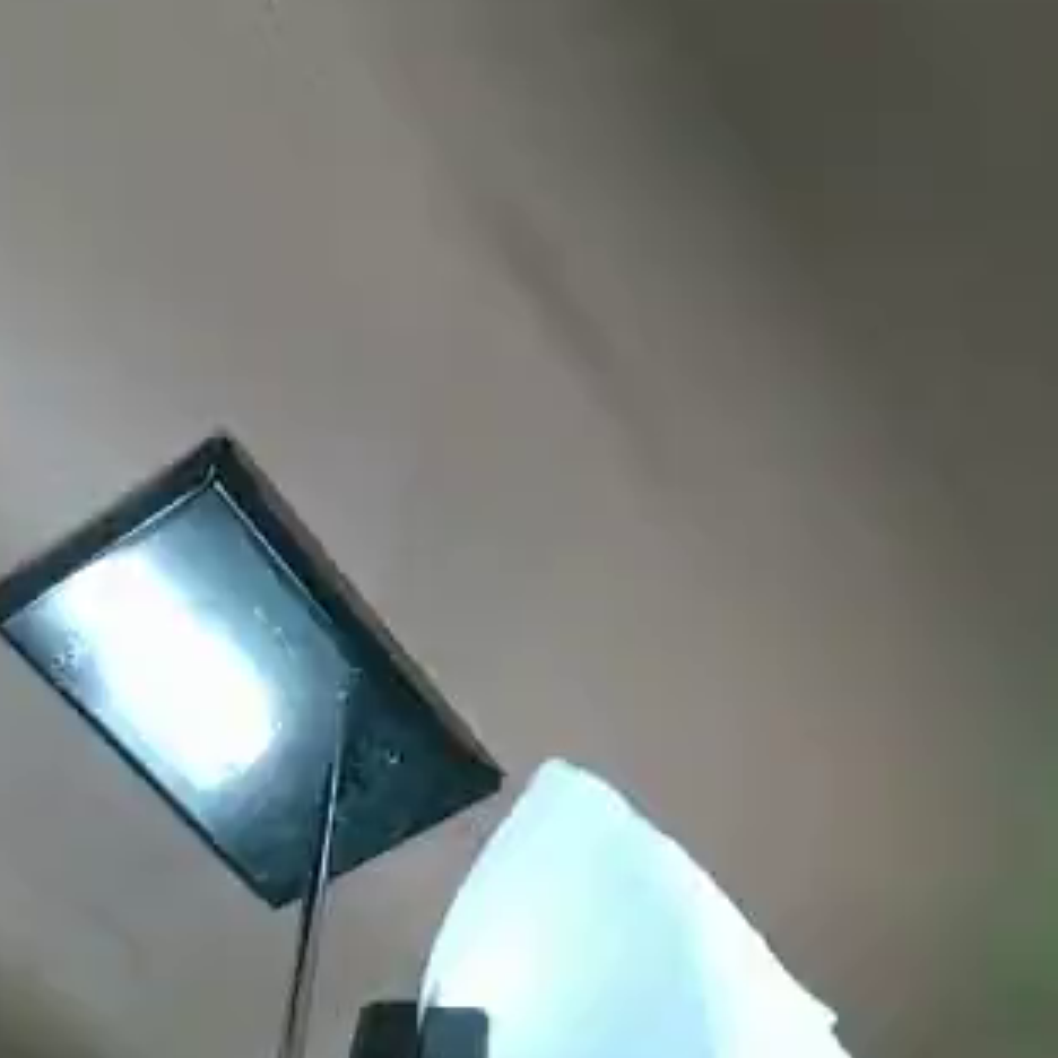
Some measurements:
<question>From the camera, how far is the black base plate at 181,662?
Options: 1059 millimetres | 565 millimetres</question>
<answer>565 millimetres</answer>
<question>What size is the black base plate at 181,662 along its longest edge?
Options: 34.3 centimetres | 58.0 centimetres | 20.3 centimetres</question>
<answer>20.3 centimetres</answer>
